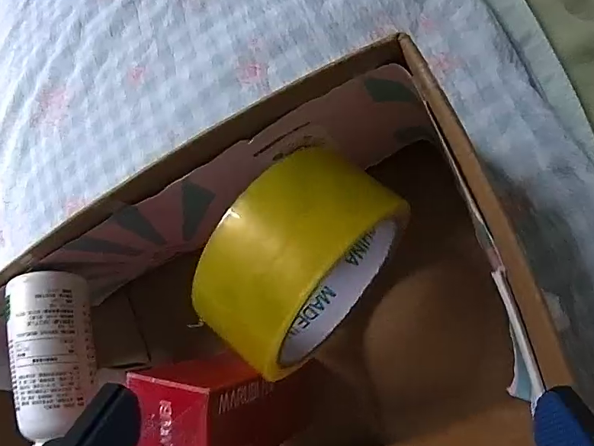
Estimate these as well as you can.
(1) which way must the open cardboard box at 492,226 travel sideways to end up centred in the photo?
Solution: left
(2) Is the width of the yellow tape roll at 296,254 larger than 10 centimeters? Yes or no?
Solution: no
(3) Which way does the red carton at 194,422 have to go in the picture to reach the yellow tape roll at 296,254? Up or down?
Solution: up
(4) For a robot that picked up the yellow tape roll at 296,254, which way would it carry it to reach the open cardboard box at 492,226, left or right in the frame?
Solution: right
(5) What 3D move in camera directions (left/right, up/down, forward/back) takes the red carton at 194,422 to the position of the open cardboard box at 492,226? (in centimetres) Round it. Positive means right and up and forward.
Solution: +10, +7, -3
